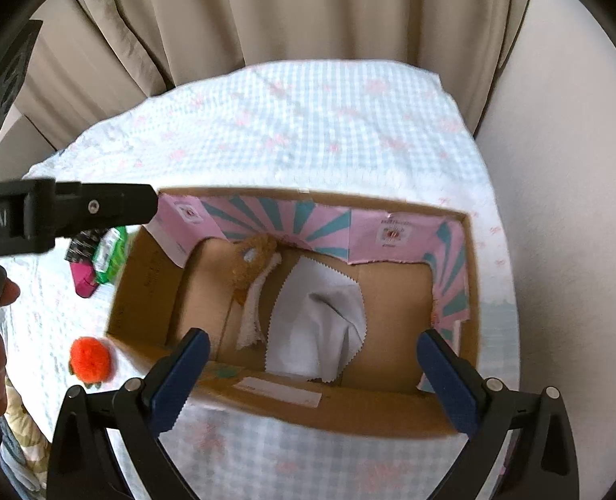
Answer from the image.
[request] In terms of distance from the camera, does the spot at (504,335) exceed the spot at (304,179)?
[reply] no
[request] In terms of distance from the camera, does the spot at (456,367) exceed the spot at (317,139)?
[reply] no
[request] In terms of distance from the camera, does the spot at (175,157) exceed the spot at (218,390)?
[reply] yes
